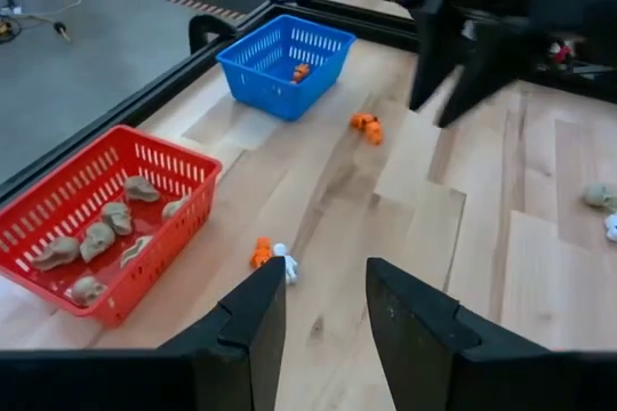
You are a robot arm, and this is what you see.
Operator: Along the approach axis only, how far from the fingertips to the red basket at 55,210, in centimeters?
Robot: About 17.8 cm
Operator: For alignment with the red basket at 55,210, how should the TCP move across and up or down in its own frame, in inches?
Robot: Left 7.9 in / down 1.8 in
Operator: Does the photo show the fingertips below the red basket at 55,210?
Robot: Yes
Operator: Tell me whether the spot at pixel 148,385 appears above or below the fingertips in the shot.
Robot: Below
